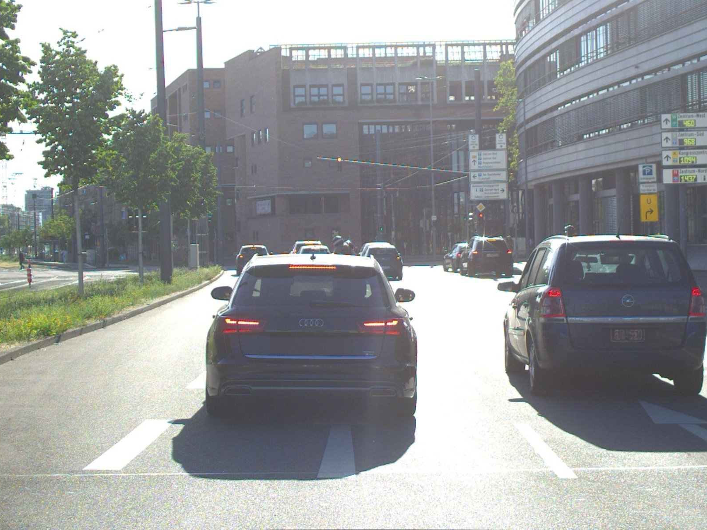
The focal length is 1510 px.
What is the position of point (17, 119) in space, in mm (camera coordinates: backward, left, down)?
(-23090, 5111, -2197)

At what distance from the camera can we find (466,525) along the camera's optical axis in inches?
332

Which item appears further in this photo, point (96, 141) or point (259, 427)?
point (96, 141)

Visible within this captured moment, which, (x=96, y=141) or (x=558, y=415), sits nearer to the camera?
(x=558, y=415)

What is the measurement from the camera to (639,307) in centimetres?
1428

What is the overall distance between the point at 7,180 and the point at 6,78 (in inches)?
64.5

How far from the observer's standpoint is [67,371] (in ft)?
60.5

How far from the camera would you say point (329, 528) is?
830 cm

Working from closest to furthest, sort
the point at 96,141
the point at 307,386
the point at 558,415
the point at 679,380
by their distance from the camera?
the point at 307,386 < the point at 558,415 < the point at 679,380 < the point at 96,141

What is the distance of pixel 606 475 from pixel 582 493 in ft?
2.15

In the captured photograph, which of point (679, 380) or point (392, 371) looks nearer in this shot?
point (392, 371)

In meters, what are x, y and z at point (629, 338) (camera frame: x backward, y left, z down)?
(-14.35, -2.62, 0.70)

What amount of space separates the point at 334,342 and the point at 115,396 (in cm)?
403

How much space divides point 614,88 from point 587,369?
172 feet

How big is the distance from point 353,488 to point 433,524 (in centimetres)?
123

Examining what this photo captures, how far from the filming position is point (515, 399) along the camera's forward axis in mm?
15205

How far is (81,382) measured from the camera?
55.2 feet

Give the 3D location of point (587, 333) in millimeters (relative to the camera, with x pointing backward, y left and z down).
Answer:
(-14328, -2217, 647)

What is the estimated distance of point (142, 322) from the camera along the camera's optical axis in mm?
29067

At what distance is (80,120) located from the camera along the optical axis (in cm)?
3305

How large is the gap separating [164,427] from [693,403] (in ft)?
17.6

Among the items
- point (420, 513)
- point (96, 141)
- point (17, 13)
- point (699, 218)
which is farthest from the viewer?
point (699, 218)

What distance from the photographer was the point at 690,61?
5577 centimetres
